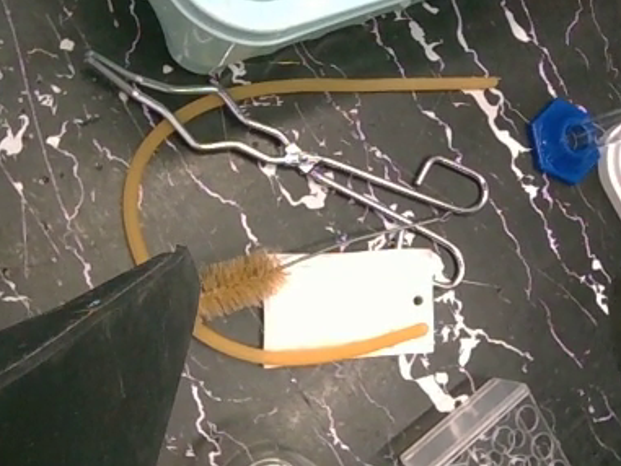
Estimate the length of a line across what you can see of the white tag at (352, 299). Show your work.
Physical span ~ 4.8 cm
Edges: (352, 253), (352, 341)
Span in the image = 341 - 253 = 88 px
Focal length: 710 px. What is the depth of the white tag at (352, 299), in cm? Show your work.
Depth = focal length * physical span / span in the image = 710 * 4.8 / 88 = 38.7 cm
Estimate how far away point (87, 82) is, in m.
0.350
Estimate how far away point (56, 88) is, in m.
0.343
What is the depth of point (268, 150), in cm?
38.5
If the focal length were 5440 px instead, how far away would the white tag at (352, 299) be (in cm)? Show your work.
Depth = focal length * physical span / span in the image = 5440 * 4.8 / 88 = 296.7 cm
